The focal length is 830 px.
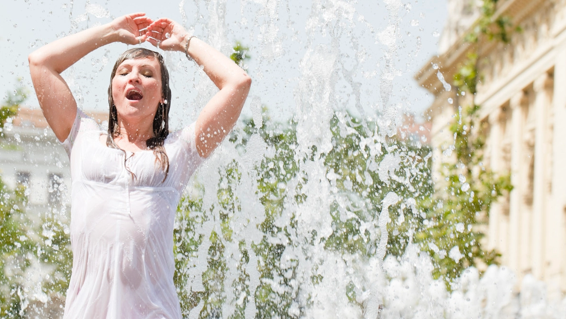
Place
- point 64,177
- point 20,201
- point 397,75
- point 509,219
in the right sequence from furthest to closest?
1. point 509,219
2. point 20,201
3. point 64,177
4. point 397,75

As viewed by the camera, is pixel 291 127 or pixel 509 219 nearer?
pixel 291 127

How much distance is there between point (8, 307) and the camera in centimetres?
1355

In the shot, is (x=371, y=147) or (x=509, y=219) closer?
(x=371, y=147)

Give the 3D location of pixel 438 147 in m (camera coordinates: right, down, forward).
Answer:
(2.54, -0.19, 13.63)

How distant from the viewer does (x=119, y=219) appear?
225 cm

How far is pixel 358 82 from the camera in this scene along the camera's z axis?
20.8 ft

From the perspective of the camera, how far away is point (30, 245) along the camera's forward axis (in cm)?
1384

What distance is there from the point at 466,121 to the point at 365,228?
289 inches

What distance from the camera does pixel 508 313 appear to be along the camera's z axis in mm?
14111

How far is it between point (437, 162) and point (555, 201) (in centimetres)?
1134

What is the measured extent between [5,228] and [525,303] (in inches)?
382

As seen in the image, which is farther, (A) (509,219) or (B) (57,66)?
(A) (509,219)

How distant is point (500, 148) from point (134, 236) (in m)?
34.6

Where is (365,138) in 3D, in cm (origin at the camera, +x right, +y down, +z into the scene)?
(77, -20, 781)

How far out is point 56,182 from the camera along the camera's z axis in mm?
33806

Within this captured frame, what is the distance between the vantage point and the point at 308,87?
21.3ft

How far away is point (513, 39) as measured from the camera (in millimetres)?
33317

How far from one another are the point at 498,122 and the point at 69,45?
35.5 metres

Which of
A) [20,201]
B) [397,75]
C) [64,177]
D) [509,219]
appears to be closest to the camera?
[397,75]

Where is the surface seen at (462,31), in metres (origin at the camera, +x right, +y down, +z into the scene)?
(9.87, -7.03, 45.84)

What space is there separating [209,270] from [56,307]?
17.6 m

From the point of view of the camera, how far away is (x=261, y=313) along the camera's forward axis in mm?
6613
